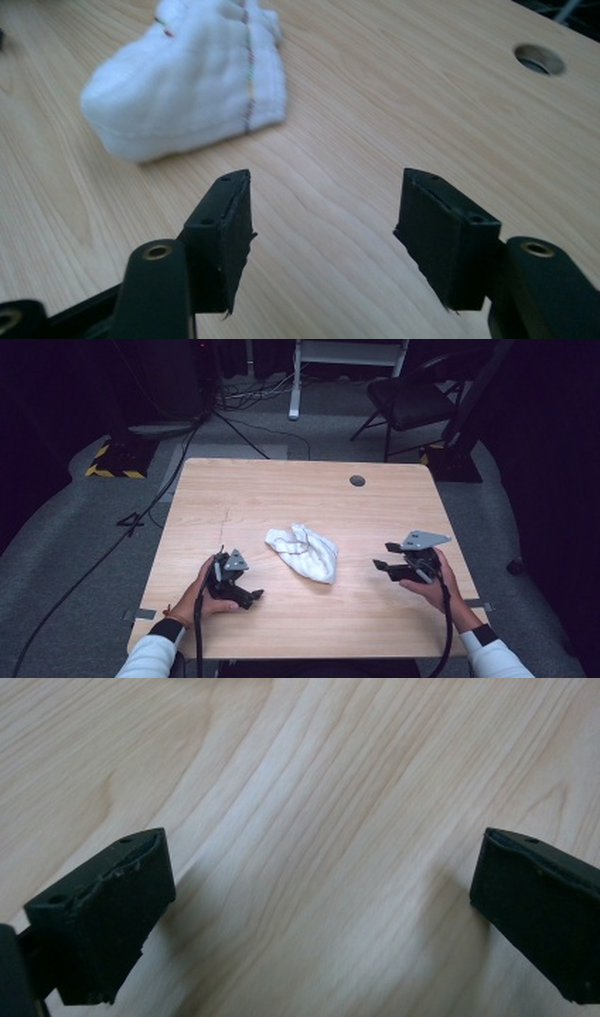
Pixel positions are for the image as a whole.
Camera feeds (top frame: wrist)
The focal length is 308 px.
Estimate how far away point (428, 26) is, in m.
0.31
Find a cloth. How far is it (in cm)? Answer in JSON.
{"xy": [189, 81], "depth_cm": 18.7}
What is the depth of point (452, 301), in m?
0.07
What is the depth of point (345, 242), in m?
0.18
